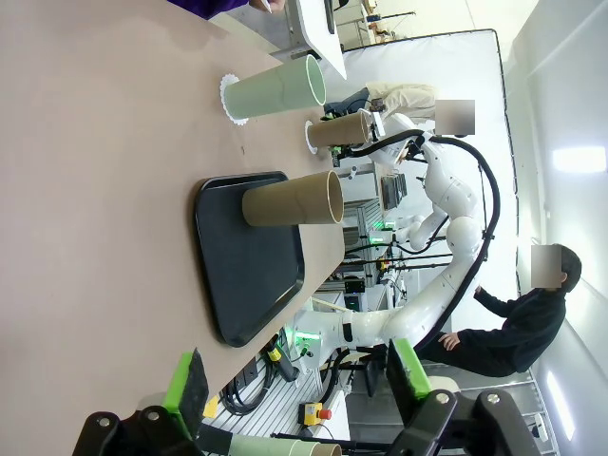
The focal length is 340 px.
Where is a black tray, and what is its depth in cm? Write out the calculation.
Position in the image: (252, 263)
Endpoints: (234, 176), (266, 323)
Apparent span = √((266 - 234)² + (323 - 176)²) = 150 px
Real span ≈ 26.3 cm
Depth = focal length · real span / apparent span = 340 · 26.3 / 150 = 59.6 cm
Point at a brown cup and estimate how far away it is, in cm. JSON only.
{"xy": [309, 199], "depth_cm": 51.9}
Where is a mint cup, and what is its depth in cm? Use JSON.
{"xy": [290, 85], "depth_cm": 50.0}
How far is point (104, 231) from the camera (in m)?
0.319
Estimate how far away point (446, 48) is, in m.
2.866
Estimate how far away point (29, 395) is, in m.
0.207
